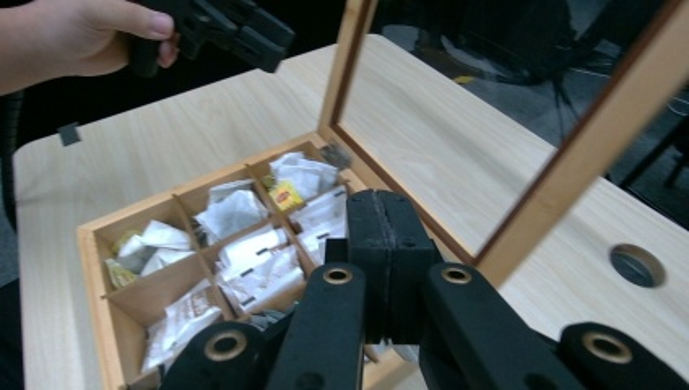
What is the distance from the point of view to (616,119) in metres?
0.162

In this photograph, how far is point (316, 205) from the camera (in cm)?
30.9

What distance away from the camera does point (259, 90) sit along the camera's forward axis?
549mm

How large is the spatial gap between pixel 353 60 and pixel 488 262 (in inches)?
7.85

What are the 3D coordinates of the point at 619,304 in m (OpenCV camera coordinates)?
(0.254, 0.101, 0.322)

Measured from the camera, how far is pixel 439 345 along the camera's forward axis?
0.072 m

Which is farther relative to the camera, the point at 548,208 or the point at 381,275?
the point at 548,208

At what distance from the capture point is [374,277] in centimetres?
8.0

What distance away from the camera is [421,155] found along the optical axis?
0.911 ft

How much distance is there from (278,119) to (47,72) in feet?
0.857

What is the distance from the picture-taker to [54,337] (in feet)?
1.005

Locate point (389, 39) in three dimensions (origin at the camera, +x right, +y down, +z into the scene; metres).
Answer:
(0.037, -0.127, 0.289)

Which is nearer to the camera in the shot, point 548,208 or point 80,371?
point 548,208

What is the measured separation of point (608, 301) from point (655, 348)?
0.149 feet

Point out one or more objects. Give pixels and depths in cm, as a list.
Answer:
- box [91,277]: 26.2 cm

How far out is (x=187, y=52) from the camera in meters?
0.300

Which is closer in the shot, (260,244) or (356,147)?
(260,244)

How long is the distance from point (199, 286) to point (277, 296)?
83mm
